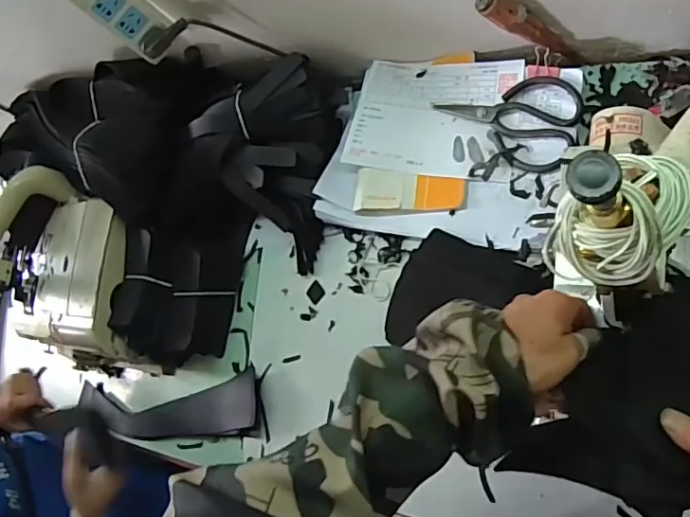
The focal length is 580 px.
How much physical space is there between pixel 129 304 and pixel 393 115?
44.9cm

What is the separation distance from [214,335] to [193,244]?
13.0 centimetres

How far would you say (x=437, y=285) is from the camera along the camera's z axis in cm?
59.5

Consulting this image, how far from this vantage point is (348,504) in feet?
1.01

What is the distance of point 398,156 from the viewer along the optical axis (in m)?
0.69

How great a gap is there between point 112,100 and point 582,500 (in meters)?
0.80

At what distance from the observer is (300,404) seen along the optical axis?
717 millimetres

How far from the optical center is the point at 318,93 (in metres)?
0.70

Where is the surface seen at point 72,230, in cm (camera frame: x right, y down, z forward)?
(-46.7, -4.3, 90.1)

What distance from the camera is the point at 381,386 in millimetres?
341

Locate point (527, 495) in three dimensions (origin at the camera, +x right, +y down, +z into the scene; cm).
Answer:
(17.1, 24.2, 53.5)

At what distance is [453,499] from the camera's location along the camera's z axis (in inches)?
23.35

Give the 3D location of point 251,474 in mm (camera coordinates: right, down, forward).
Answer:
(-62, 124, 328)

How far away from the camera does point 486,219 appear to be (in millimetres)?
629

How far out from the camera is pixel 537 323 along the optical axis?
349 millimetres
